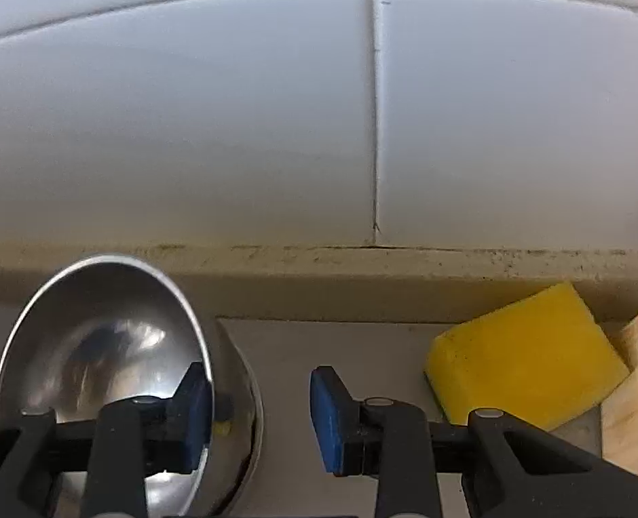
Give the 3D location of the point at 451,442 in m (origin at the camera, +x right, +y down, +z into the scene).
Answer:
(0.026, 0.035, 0.090)

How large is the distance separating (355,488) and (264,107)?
16.0cm

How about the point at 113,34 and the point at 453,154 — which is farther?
the point at 453,154

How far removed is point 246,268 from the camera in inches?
9.16

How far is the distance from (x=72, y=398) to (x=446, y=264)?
166 mm

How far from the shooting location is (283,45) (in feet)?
0.502

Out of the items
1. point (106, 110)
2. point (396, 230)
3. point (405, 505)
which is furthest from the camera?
point (396, 230)

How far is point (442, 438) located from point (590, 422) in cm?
16.7

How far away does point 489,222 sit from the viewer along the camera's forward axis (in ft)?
0.700

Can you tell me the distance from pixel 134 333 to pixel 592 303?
0.212 meters

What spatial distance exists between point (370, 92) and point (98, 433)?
0.137 m

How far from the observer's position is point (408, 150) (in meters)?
0.186

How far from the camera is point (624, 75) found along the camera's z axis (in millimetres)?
147

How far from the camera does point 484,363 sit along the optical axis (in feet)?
0.636

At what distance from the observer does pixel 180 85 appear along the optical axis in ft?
0.547

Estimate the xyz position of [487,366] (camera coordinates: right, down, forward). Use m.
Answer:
(0.069, 0.043, 0.193)

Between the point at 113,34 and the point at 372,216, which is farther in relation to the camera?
the point at 372,216

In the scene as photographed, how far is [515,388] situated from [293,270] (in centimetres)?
11.1

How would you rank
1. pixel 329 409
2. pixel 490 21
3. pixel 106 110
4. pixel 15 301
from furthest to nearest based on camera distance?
pixel 15 301
pixel 106 110
pixel 490 21
pixel 329 409

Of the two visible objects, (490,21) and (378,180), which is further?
(378,180)

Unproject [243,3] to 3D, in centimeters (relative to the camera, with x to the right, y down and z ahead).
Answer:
(-2.2, -7.9, 14.1)

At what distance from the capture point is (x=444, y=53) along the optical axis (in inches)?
5.96

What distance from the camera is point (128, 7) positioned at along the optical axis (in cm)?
14.1
